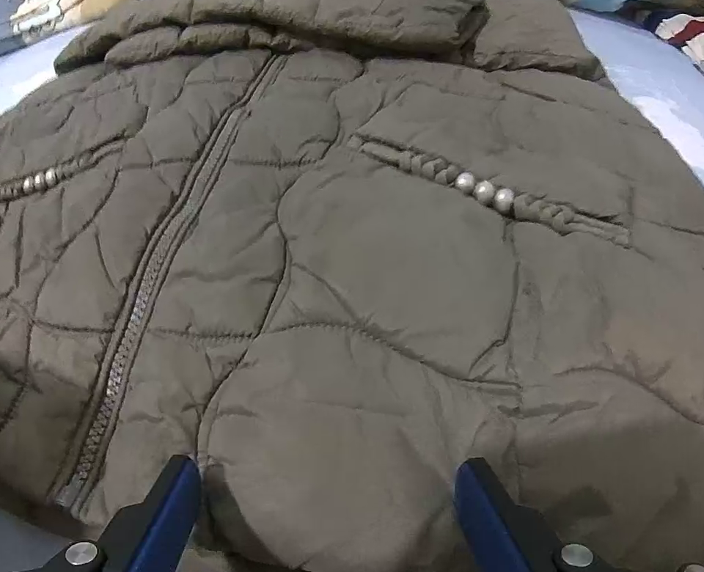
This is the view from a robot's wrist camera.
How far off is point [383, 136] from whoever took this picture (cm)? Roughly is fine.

Approximately 20 centimeters

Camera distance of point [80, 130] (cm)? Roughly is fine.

Approximately 23 centimeters

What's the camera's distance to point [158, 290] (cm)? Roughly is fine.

Approximately 15 centimeters

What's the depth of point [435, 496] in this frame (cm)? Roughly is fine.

Approximately 11 centimeters

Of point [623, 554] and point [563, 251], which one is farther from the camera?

Point [563, 251]

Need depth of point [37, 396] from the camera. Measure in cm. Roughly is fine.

Approximately 13 centimeters

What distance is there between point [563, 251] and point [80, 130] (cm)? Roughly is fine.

Approximately 27 centimeters

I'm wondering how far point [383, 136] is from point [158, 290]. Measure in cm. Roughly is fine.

Approximately 12 centimeters

